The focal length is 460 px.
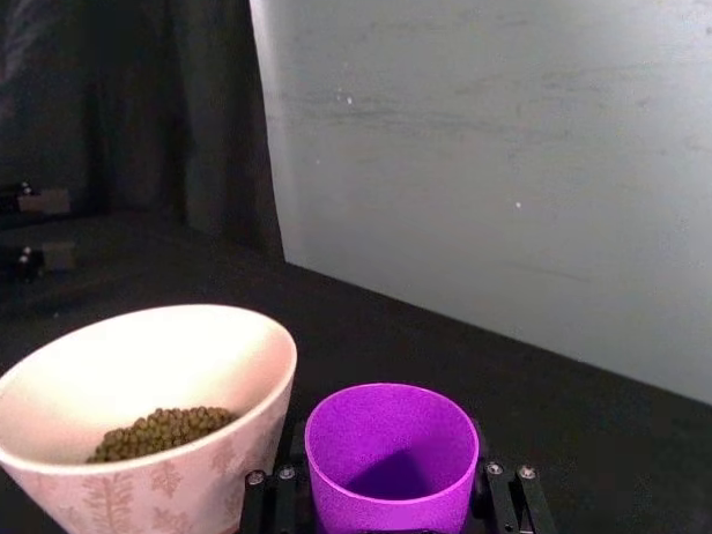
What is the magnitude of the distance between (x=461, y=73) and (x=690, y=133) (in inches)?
11.85

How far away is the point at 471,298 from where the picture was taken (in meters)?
0.77

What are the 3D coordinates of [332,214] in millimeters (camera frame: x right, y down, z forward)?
(-48, -107, 929)

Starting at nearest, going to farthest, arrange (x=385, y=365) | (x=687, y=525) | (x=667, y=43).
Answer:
(x=687, y=525) → (x=385, y=365) → (x=667, y=43)

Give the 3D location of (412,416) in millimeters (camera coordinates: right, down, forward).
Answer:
(20, 53, 162)

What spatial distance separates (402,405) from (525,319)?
1.977 feet

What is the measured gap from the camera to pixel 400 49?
2.357 ft

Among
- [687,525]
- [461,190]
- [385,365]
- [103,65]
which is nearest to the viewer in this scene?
[687,525]

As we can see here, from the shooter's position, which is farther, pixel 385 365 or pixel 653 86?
pixel 653 86

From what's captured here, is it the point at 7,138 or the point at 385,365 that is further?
the point at 7,138

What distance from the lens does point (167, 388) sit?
274 millimetres

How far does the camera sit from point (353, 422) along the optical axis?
16.3 centimetres

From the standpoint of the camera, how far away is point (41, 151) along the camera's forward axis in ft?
2.46

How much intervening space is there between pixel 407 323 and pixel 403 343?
0.110ft

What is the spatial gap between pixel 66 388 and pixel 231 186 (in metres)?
0.72

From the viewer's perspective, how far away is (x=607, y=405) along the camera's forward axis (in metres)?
0.30

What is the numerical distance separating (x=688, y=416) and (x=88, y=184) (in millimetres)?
893

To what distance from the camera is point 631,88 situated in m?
0.53

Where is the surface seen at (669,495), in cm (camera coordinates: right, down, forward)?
(16.6, 12.1, 23.9)

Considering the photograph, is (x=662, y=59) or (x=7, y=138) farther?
(x=7, y=138)

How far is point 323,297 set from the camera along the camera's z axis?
0.46 metres

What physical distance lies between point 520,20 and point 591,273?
0.35 meters

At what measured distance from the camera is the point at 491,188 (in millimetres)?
683
